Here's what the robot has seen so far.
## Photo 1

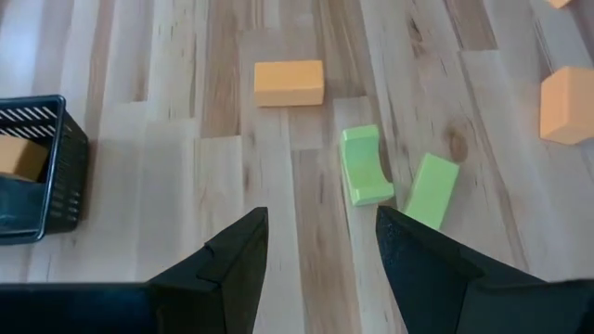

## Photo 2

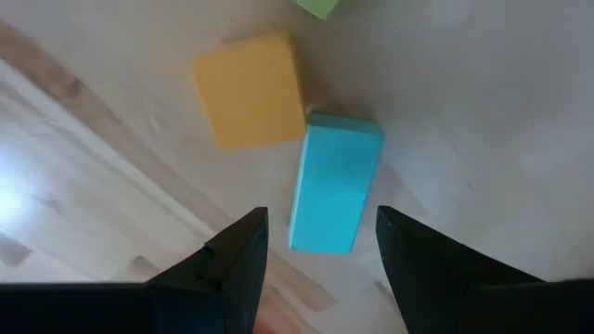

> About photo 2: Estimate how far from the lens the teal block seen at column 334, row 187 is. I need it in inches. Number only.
4.8
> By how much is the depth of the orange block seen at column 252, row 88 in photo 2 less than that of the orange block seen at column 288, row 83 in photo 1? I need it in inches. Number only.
6.9
